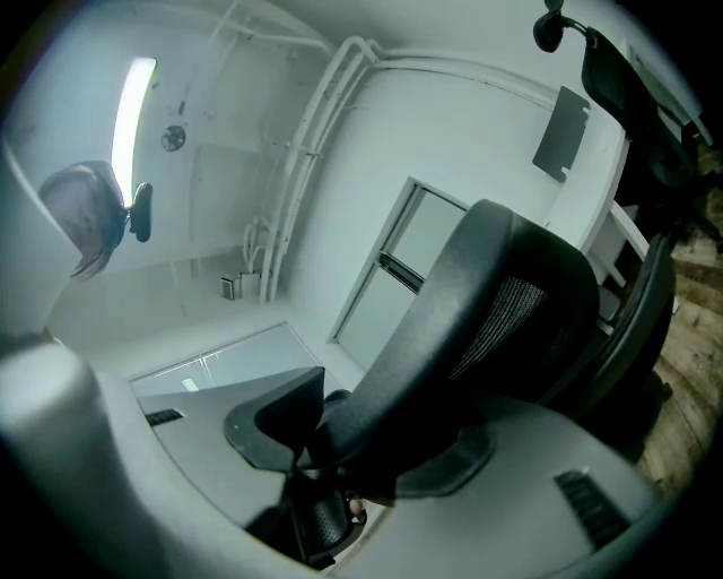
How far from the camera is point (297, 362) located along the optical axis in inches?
74.84

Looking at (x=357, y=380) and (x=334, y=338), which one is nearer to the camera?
(x=357, y=380)

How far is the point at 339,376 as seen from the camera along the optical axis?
1961 mm

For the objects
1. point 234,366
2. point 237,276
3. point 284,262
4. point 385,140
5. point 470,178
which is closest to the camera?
point 470,178

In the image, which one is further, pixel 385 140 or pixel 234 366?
pixel 234 366

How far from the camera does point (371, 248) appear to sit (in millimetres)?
1539

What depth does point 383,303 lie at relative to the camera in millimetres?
1753

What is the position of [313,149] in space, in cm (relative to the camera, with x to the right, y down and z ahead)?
(-47.5, -135.9, 138.8)

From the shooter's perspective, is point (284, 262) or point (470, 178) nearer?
point (470, 178)

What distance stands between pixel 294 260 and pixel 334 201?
3.449 ft

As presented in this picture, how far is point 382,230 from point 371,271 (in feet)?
1.54

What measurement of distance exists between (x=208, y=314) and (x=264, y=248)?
3.898ft

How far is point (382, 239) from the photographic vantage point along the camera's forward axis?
1547 millimetres

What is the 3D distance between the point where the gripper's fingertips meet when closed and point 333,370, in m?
2.15

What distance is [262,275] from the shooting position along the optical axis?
2.02 metres

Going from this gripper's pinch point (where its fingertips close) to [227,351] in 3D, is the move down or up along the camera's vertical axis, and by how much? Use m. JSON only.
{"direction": "down", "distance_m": 0.677}

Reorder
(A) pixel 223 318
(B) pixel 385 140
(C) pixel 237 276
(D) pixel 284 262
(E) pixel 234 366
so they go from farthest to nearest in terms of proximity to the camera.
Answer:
(D) pixel 284 262
(C) pixel 237 276
(A) pixel 223 318
(E) pixel 234 366
(B) pixel 385 140

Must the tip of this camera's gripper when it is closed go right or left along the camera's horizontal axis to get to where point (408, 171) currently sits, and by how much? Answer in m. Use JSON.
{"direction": "right", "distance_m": 0.379}

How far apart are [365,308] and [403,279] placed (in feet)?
1.82

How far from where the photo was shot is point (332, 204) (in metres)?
1.70

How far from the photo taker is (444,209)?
4.150 feet

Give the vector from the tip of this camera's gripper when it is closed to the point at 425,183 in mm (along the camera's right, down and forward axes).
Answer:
(499, -854, 1052)

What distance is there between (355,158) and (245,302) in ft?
7.56

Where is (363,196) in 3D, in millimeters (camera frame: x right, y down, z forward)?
(15, -843, 1469)

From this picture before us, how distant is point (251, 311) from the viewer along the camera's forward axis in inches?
83.71

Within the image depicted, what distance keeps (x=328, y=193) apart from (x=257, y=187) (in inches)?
40.38

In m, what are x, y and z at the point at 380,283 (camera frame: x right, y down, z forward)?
(0.189, -0.042, 1.730)
